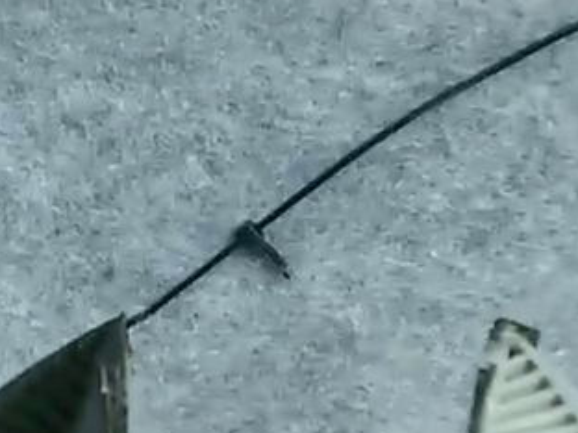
distance camera the point at (339, 19)
Answer:
About 15 cm
Quick one: depth of the point at (112, 158)?
Answer:
About 16 cm
does the point at (119, 161) exceed 10 cm in distance from the camera
True or false?
Answer:
True
How much distance separates the camera from the point at (251, 291)?
Answer:
About 17 cm
For this image, determine the depth of the point at (34, 195).
Answer:
About 16 cm
In this picture, how far from the camera is the point at (475, 117)?
Answer:
About 16 cm
What's the straight distance from the point at (251, 291) over to the point at (339, 19)?
Answer:
About 6 cm
